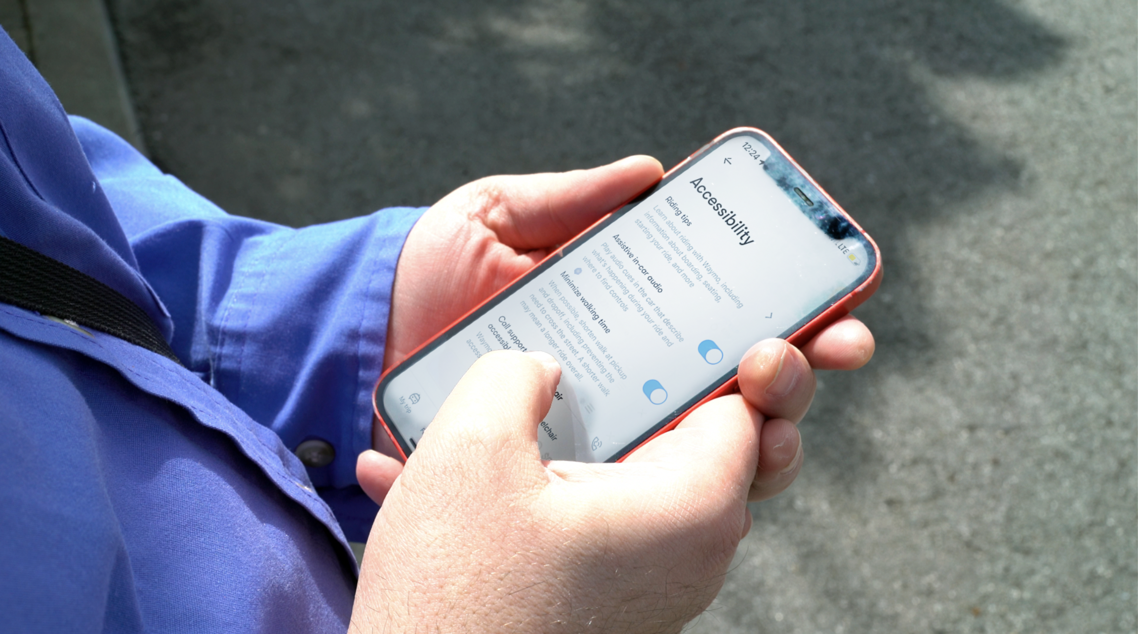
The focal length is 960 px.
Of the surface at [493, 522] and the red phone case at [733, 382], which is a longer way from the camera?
the red phone case at [733, 382]
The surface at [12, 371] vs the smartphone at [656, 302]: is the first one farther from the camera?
no
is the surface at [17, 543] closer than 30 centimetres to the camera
yes
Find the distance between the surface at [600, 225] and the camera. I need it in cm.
around 28.0 centimetres
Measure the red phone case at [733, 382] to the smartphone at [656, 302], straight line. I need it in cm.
around 3.1 centimetres
